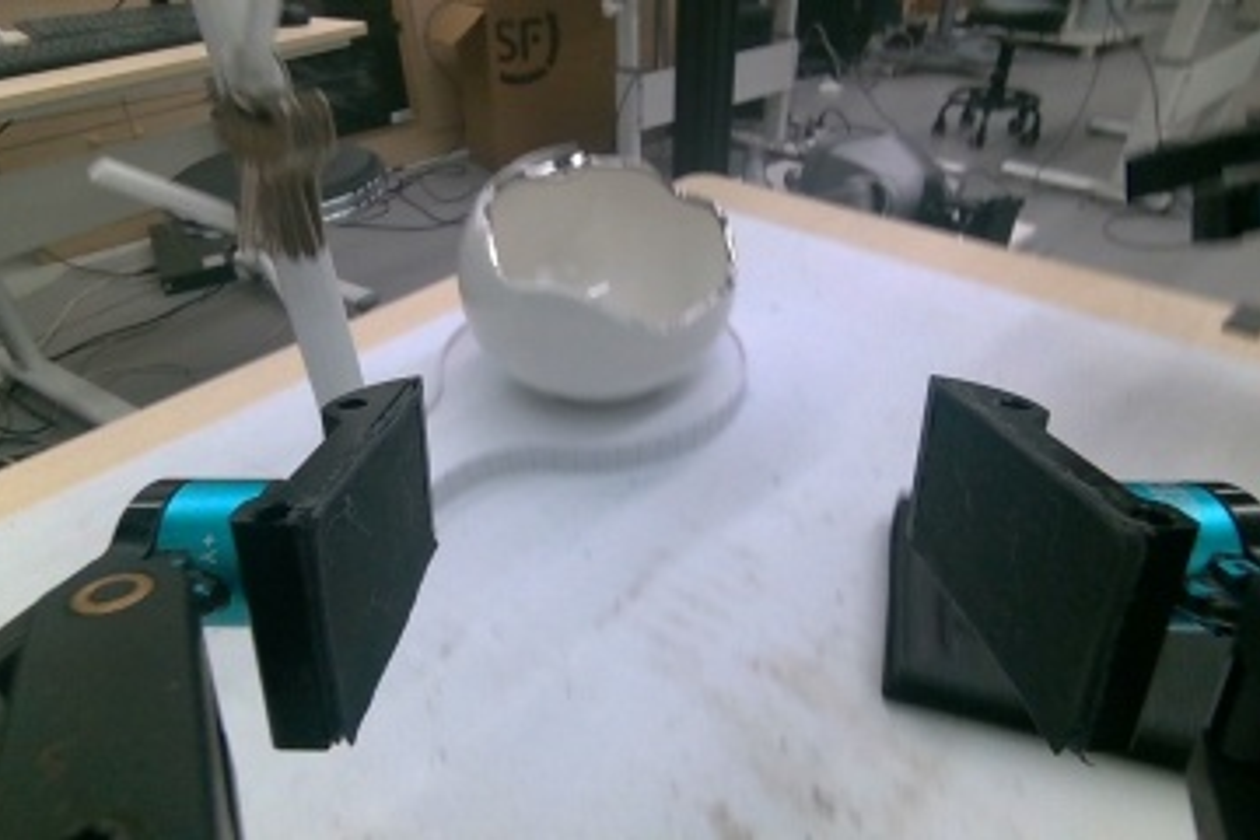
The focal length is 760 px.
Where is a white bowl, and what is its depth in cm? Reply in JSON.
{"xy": [596, 253], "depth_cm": 40.9}
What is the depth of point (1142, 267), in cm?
196.4
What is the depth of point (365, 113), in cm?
259.5
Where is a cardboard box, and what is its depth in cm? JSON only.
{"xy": [526, 50], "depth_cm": 242.7}
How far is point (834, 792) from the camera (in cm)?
23.3
